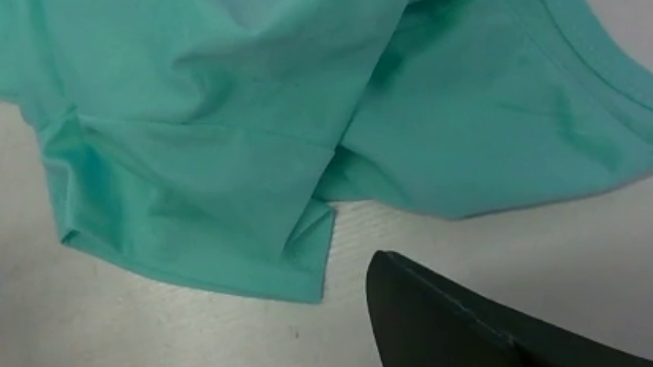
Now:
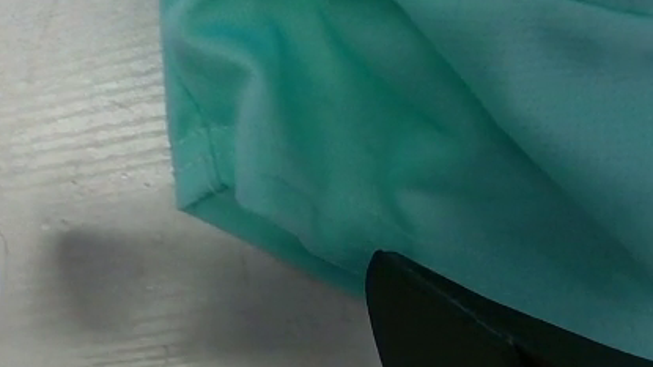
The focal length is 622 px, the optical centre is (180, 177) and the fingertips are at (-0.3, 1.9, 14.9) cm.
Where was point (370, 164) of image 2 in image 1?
[136, 207]
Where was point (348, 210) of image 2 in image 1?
[136, 231]
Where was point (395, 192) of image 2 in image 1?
[149, 218]
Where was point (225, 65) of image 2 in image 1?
[62, 168]
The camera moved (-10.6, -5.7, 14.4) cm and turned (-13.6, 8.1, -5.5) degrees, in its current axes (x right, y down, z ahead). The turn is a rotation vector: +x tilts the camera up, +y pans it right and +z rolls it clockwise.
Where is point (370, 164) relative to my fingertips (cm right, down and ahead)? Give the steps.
In image 1: (136, 207)
Lens distortion: small
Without the rotation = (136, 207) rotated by (13.6, -8.1, 5.5) degrees = (49, 48)
Disparity in x = 49 - 370 = -321 px
Pixels from centre = 49 - 180 = -131 px
Depth = (focal length * move right - pixels from centre * move ahead) / disparity = (622 * (-10.6) - (-131) * 14.4) / (-321) = (-6593.2 - (-1886.4)) / (-321) = -4706.8 / (-321) = 14.7 cm
Right of the camera = (x - centre x) * depth / focal length = (370 - 180) * 14.7 / 622 = 4.5 cm
Down from the camera = (y - centre y) * depth / focal length = (164 - 177) * 14.7 / 622 = -0.3 cm
From the fingertips = (right, down, depth) - fingertips = (4.5, -0.3, 14.7) - (-0.3, 1.9, 14.9) = (4.8, -2.2, -0.2) cm
Between the fingers? maybe
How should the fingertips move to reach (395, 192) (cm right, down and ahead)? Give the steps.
In image 1: (149, 218)
Lens distortion: small
Without the rotation = (149, 218) rotated by (13.6, -8.1, 5.5) degrees = (62, 61)
Disparity in x = 62 - 395 = -333 px
Pixels from centre = 62 - 180 = -118 px
Depth = (focal length * move right - pixels from centre * move ahead) / disparity = (622 * (-10.6) - (-118) * 14.4) / (-333) = (-6593.2 - (-1699.2)) / (-333) = -4894 / (-333) = 14.7 cm
Right of the camera = (x - centre x) * depth / focal length = (395 - 180) * 14.7 / 622 = 5.1 cm
Down from the camera = (y - centre y) * depth / focal length = (192 - 177) * 14.7 / 622 = 0.4 cm
From the fingertips = (right, down, depth) - fingertips = (5.1, 0.4, 14.7) - (-0.3, 1.9, 14.9) = (5.4, -1.5, -0.2) cm
Between the fingers? no
